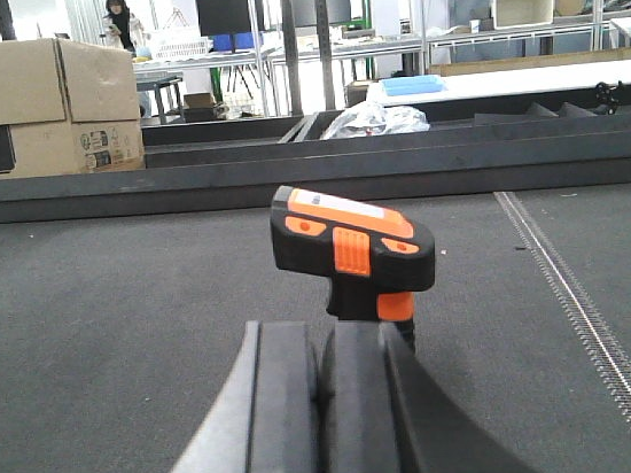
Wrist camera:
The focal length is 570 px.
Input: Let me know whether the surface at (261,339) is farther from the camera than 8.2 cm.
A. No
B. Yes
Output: B
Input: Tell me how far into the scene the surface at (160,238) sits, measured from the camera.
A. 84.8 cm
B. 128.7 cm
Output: A
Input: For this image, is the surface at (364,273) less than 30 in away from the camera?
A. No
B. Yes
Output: B
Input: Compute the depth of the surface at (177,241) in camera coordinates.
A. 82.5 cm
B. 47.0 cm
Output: A
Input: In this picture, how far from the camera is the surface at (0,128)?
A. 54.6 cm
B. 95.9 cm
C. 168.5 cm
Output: B
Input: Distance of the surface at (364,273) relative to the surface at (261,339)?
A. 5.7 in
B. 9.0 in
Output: B
